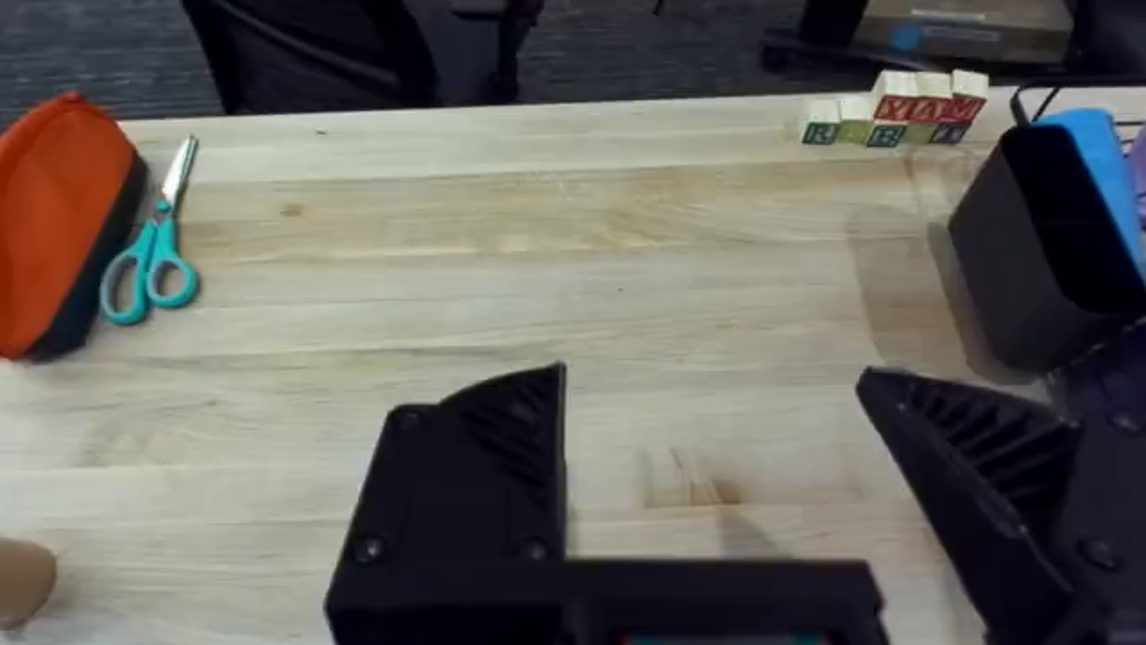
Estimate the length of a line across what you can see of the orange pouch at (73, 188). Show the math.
Actual size ~ 22.6 cm
Edges: (73, 94), (73, 348)
Size in pixels = 348 - 94 = 254 px
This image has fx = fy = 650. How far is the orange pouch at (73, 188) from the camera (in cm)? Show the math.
Depth = focal length * actual size / size in pixels = 650 * 22.6 / 254 = 57.8 cm
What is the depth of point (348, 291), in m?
0.570
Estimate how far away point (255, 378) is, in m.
0.533
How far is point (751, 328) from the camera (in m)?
0.543
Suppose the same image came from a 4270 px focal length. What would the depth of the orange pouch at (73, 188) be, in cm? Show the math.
Depth = focal length * actual size / size in pixels = 4270 * 22.6 / 254 = 379.9 cm
